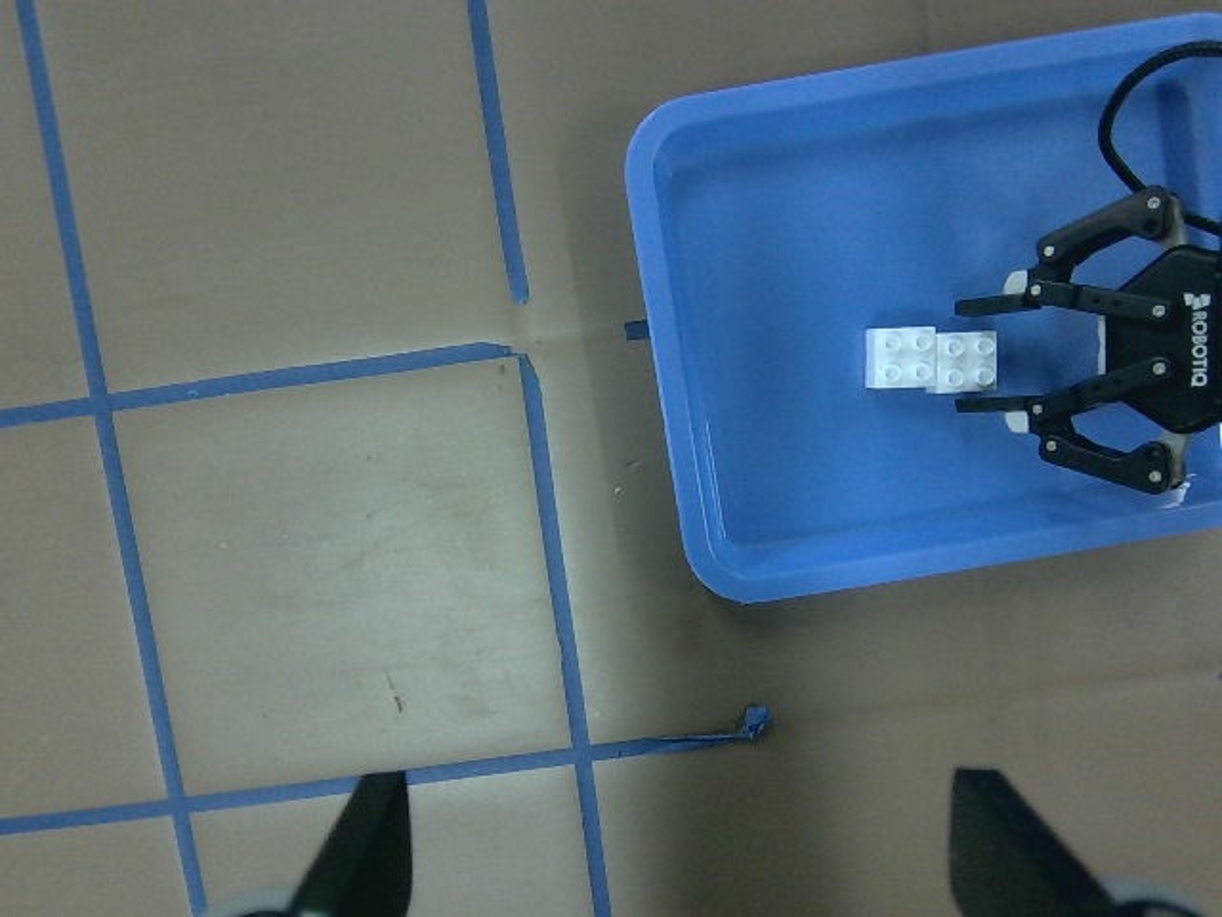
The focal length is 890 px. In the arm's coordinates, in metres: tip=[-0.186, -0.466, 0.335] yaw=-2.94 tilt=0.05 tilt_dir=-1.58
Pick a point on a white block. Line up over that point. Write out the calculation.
White block: at (902, 362)
Going straight down, the gripper lands at: (637, 521)
Gap right in the image ≈ 0.143 m
Gap up in the image ≈ 0.086 m
Image right, in the arm's axes = (cos(yaw), sin(yaw)) = (cos(-2.94), sin(-2.94)) = (-0.980, -0.200)
Image up, in the arm's axes = (-sin(yaw), cos(yaw)) = (0.200, -0.980)
Move = gap right × image right + gap up × image up = 0.143 × (-0.980, -0.200) + 0.086 × (0.200, -0.980) = (-0.123, -0.113) m
New position = tip + move = (-0.186, -0.466) + (-0.123, -0.113) = (-0.309, -0.579) m
Length of the move = √((-0.123)² + (-0.113)²) = 0.167 m
Lined up already (within 0.02 m)? 0.167 ≥ 0.02, so no
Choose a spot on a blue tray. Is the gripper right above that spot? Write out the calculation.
Blue tray: at (812, 211)
Going straight down, the gripper lands at: (637, 521)
Gap right in the image ≈ 0.099 m
Gap up in the image ≈ 0.170 m
Image right, in the arm's axes = (cos(yaw), sin(yaw)) = (cos(-2.94), sin(-2.94)) = (-0.980, -0.200)
Image up, in the arm's axes = (-sin(yaw), cos(yaw)) = (0.200, -0.980)
Move = gap right × image right + gap up × image up = 0.099 × (-0.980, -0.200) + 0.170 × (0.200, -0.980) = (-0.063, -0.186) m
New position = tip + move = (-0.186, -0.466) + (-0.063, -0.186) = (-0.249, -0.652) m
Length of the move = √((-0.063)² + (-0.186)²) = 0.196 m
Lined up (within 0.02 m)? 0.196 ≥ 0.02, so no
